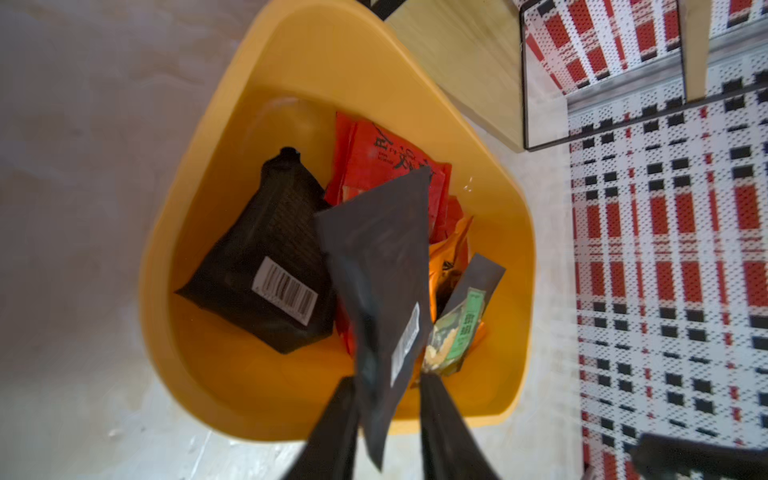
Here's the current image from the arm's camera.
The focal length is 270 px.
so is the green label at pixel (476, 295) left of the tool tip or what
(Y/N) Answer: N
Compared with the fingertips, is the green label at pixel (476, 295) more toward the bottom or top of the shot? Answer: Top
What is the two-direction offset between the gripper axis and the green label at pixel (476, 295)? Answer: 6.4cm right, then 3.4cm down
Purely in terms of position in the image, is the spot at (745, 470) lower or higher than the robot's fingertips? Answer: Lower
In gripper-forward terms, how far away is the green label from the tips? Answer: About 9.2cm
